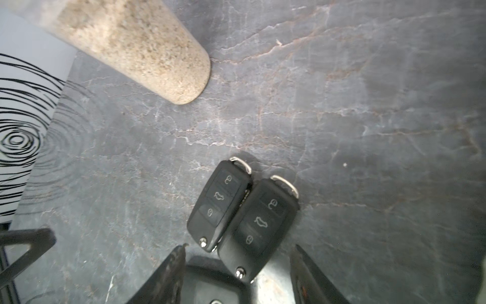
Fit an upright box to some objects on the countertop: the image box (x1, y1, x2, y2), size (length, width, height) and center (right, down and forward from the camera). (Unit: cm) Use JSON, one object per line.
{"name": "black car key fob", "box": [187, 157, 252, 252], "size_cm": [6.5, 3.0, 1.7], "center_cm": [-1.6, 3.6, 13.5]}

